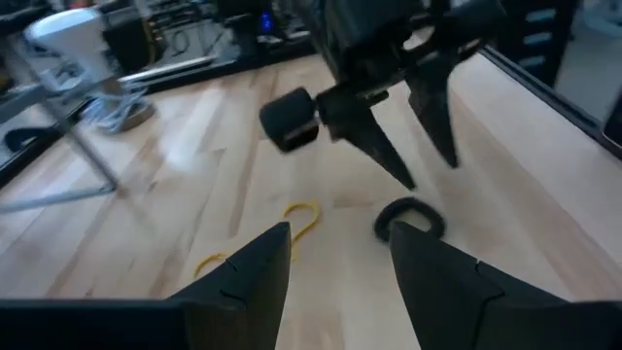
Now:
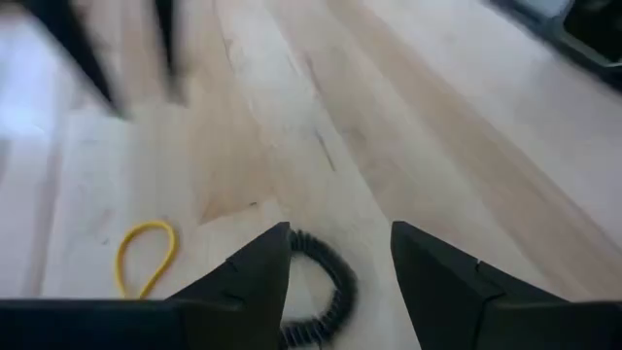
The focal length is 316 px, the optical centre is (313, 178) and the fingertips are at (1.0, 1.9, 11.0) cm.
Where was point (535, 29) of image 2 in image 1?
[589, 130]
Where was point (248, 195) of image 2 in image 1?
[365, 199]
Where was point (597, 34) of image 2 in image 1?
out of view
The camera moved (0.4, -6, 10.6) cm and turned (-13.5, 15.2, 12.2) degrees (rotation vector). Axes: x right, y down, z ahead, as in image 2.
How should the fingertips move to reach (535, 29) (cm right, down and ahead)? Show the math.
Same point in image 1: (589, 130)
Lens distortion: small
Without the rotation = (589, 130) rotated by (13.5, -15.2, -12.2) degrees = (460, 19)
Disparity in x = 460 - 535 = -75 px
Pixels from centre = 460 - 313 = 147 px
Depth = (focal length × move right - pixels from centre × move ahead) / disparity = (316 × 0.4 - 147 × 10.6) / (-75) = (126.4 - 1558.2) / (-75) = -1431.8 / (-75) = 19.1 cm
Right of the camera ≈ 13.7 cm
Down from the camera ≈ -9.1 cm
From the fingertips = (right, down, depth) - fingertips = (13.7, -9.1, 19.1) - (1.0, 1.9, 11.0) = (12.7, -11.0, 8.1) cm
Between the fingers? no
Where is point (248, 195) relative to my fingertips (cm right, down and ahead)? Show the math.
Same point in image 1: (365, 199)
Lens distortion: small
Without the rotation = (365, 199) rotated by (13.5, -15.2, -12.2) degrees = (276, 122)
Disparity in y = 122 - 195 = -73 px
Pixels from centre = 122 - 178 = -56 px
Depth = (focal length × move down - pixels from centre × move ahead) / disparity = (316 × (-6) - (-56) × 10.6) / (-73) = (-1896 - (-593.6)) / (-73) = -1302.4 / (-73) = 17.8 cm
Right of the camera = (x - centre x) × depth / focal length = (248 - 313) × 17.8 / 316 = -3.7 cm
Down from the camera = (y - centre y) × depth / focal length = (195 - 178) × 17.8 / 316 = 1.0 cm
From the fingertips = (right, down, depth) - fingertips = (-3.7, 1.0, 17.8) - (1.0, 1.9, 11.0) = (-4.7, -0.9, 6.8) cm
Between the fingers? no
